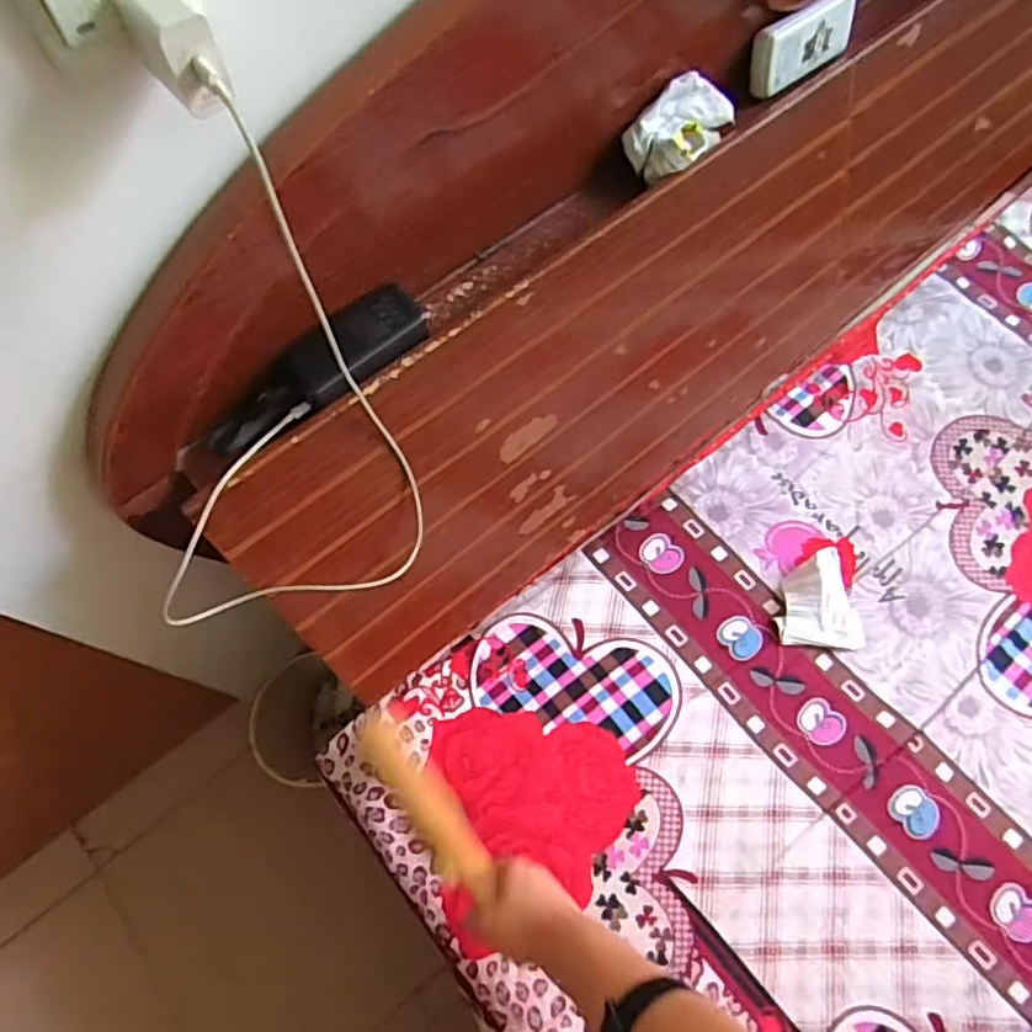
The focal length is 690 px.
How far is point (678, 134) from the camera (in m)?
0.69
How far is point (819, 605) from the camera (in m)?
0.93
